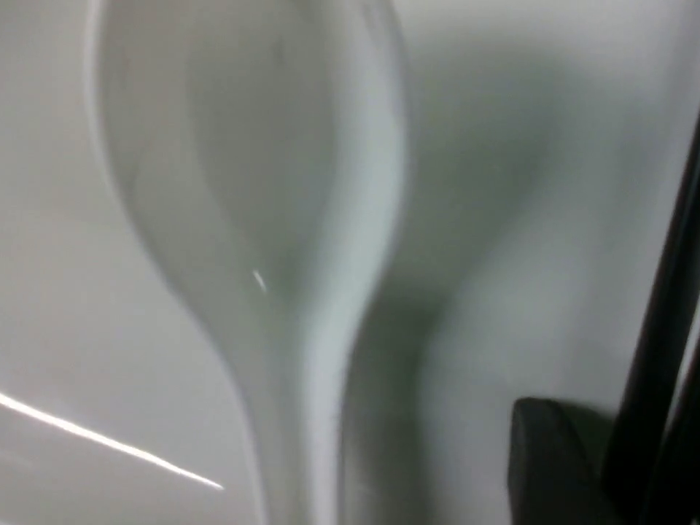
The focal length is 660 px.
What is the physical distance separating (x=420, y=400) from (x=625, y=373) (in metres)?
0.04

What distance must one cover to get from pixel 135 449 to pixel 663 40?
0.11 m

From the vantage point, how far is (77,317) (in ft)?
0.39

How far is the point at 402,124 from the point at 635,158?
0.04 meters

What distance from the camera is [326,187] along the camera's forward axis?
11.1 cm

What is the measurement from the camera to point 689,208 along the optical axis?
0.10 m

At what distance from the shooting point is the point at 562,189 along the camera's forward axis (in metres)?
0.11

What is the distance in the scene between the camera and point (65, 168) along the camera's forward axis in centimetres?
11.3

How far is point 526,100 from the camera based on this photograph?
10.3 centimetres

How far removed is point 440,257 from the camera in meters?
0.11

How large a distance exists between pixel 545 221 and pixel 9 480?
0.11 meters

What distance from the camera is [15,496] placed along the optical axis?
13.3 centimetres

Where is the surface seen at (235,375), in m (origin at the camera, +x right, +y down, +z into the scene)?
(-0.020, 0.020, 0.121)

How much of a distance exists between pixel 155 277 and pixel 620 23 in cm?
8.5

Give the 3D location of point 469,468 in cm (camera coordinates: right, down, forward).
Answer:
(2.2, 3.8, 12.2)

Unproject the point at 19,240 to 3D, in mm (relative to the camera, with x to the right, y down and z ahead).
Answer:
(-56, -4, 117)

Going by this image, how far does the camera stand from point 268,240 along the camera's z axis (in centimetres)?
11.4

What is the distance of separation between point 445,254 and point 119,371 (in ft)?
0.20
